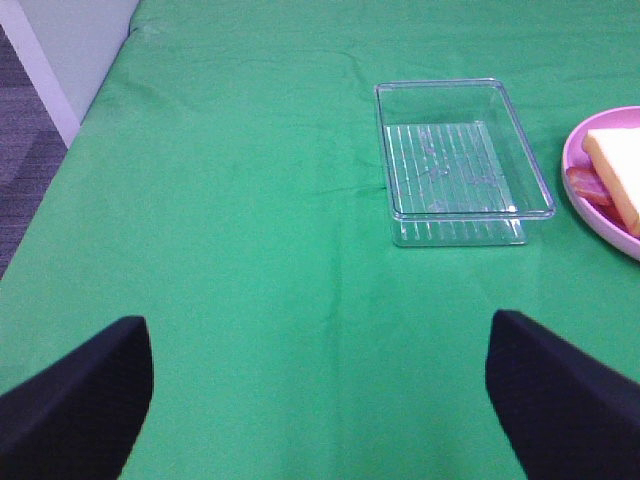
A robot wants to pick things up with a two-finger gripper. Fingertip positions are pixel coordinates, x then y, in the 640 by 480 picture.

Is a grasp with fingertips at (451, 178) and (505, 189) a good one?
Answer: No

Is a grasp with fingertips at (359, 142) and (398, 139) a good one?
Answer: Yes

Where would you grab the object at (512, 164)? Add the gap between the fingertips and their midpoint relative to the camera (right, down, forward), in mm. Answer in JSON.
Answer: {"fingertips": [[362, 163], [397, 147]], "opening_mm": 43, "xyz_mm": [62, -63, 492]}

